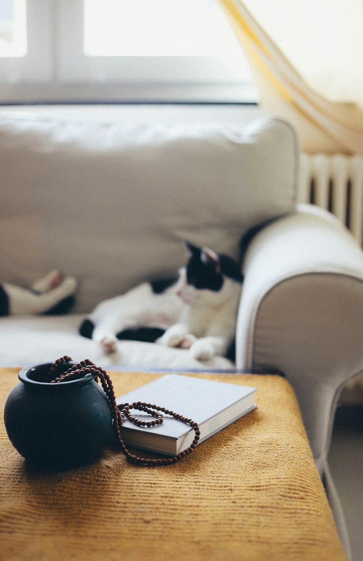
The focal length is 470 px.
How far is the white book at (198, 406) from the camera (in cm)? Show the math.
Edges: (127, 446), (251, 387)
True span ≈ 17.9 cm
Span in the image = √((251 − 127)² + (446 − 387)²) = 137 px
Distance = focal length × true span ÷ span in the image = 470 × 17.9 ÷ 137 = 61.4 cm
